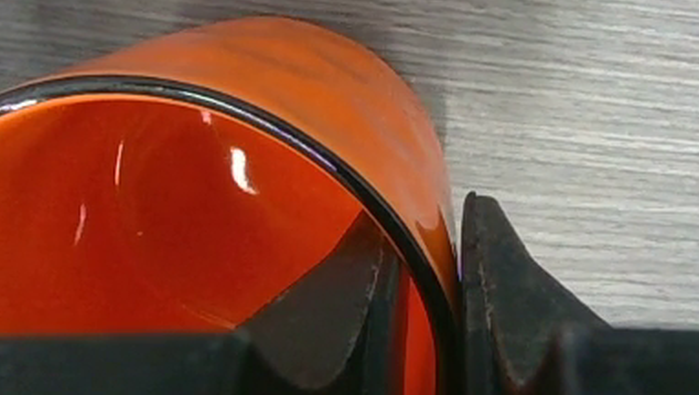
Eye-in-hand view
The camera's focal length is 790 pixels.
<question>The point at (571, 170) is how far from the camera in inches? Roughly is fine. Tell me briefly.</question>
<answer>Along the camera's viewing axis, the point at (571, 170) is 8 inches out.</answer>
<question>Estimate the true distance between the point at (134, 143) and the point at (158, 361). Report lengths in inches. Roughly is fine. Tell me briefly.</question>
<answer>The point at (158, 361) lies at a distance from the point at (134, 143) of about 6 inches.</answer>
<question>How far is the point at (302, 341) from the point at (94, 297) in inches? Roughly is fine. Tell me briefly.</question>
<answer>The point at (302, 341) and the point at (94, 297) are 4 inches apart.</answer>
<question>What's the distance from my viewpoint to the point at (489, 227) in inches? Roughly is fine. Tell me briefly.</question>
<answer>The point at (489, 227) has a depth from the camera of 5 inches.</answer>
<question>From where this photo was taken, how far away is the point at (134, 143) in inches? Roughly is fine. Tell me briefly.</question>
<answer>Seen from the camera, the point at (134, 143) lies at a depth of 7 inches.</answer>
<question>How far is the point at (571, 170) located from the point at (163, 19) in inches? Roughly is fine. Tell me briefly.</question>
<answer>Taking depth into account, the point at (571, 170) and the point at (163, 19) are 4 inches apart.</answer>
